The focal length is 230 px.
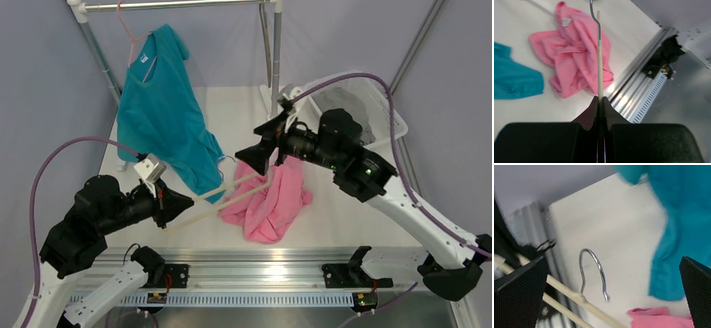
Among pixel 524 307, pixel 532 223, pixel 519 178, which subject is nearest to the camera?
pixel 524 307

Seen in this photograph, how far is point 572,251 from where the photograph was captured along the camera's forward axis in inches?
26.13

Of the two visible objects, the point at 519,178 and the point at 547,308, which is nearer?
the point at 547,308

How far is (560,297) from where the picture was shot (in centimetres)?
58.6

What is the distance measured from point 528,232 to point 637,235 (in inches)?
13.83

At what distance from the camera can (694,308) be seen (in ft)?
0.40

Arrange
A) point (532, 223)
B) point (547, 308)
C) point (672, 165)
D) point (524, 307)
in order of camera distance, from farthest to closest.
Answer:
point (532, 223) > point (547, 308) > point (672, 165) > point (524, 307)

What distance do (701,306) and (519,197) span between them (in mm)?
746

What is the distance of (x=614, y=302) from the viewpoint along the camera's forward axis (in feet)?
1.81

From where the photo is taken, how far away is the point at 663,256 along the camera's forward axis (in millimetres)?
560

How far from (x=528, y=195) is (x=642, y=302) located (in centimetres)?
50.4

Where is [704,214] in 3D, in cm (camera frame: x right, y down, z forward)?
(26.4, -8.3, 58.2)

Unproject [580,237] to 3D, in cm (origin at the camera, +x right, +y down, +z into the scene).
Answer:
(-6.3, -2.6, 68.1)

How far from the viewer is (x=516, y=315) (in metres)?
0.11

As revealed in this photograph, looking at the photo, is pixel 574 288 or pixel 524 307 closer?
pixel 524 307

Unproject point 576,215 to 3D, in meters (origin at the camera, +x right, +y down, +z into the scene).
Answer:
(-0.081, -0.097, 0.730)

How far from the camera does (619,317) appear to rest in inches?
20.88

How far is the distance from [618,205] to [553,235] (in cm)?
21.7

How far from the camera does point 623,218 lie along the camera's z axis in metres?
0.68

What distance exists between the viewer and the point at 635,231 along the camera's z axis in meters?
0.64

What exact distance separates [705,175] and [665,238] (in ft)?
0.59

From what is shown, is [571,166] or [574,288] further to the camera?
[571,166]

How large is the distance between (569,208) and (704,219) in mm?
415
